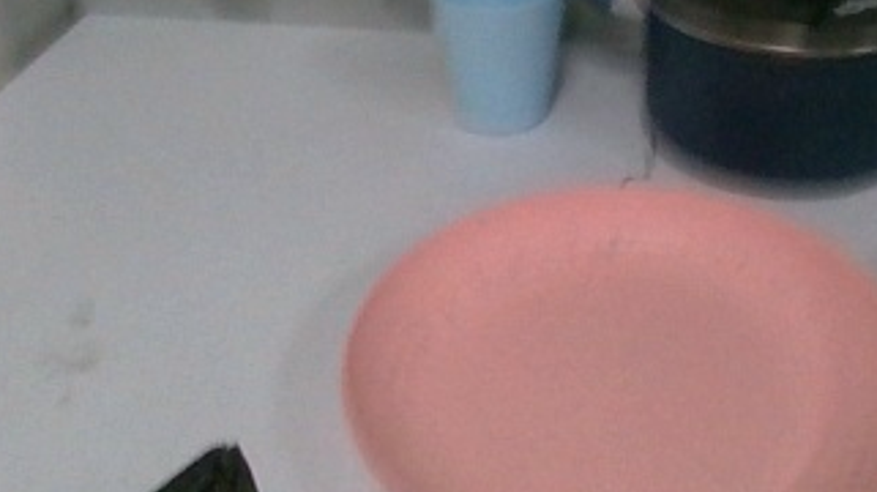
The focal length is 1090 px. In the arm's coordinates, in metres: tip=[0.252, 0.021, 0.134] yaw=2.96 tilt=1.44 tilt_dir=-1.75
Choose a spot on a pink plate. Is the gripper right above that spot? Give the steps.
Pink plate: pixel (629, 386)
Going straight down, the gripper lands: below the image
Error right in the image ≈ 0.015 m
Error up in the image ≈ 0.257 m
Image right, in the arm's axes = (cos(yaw), sin(yaw)) = (cos(2.96), sin(2.96)) = (-0.984, 0.181)
Image up, in the arm's axes = (-sin(yaw), cos(yaw)) = (-0.181, -0.984)
Move = error right · image right + error up · image up = 0.015 · (-0.984, 0.181) + 0.257 · (-0.181, -0.984) = (-0.061, -0.250) m
Target = tip + move = (0.252, 0.021) + (-0.061, -0.250) = (0.191, -0.229) m
Length of the move = √((-0.061)² + (-0.250)²) = 0.257 m
Lined up (within 0.02 m)? 0.257 ≥ 0.02, so no
